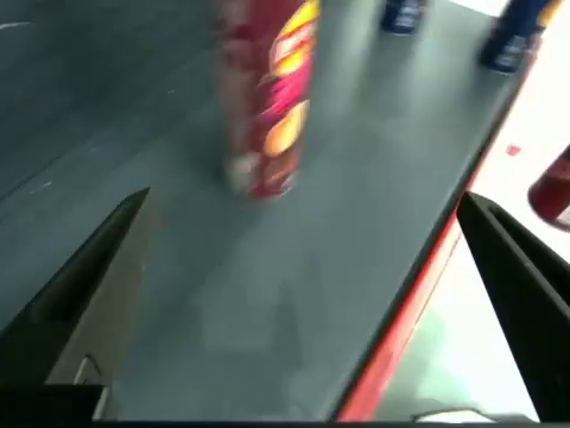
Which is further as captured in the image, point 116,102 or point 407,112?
point 407,112

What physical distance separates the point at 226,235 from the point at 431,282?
7.29 inches

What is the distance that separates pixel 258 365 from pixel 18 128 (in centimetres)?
24.9

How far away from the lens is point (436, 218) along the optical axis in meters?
0.363

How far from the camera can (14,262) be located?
32.8 centimetres

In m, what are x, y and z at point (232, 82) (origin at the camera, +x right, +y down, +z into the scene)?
(-0.037, -0.090, 0.270)

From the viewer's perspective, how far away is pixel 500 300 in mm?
103

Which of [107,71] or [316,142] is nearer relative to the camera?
[107,71]

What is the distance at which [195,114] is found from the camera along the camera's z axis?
17.19 inches

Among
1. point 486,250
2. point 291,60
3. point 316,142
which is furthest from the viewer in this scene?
point 316,142

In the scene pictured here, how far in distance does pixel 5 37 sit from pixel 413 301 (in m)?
0.351

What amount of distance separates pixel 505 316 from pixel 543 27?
48.7 cm

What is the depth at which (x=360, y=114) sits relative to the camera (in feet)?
1.466

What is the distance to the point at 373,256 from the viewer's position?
1.114 feet

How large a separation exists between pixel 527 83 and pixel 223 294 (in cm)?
46.3

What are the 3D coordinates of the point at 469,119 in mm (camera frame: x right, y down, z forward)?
(208, -107, 445)

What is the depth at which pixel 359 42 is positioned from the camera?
537mm

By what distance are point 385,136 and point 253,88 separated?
20.8 cm

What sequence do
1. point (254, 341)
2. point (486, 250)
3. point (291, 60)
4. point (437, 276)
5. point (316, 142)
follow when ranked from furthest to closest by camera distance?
point (316, 142) → point (437, 276) → point (254, 341) → point (291, 60) → point (486, 250)

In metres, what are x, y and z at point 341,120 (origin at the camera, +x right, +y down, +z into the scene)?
(0.062, -0.104, 0.440)

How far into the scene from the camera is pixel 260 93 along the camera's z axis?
10.51 inches

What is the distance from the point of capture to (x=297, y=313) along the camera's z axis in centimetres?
31.0

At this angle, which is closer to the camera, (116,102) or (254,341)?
(254,341)
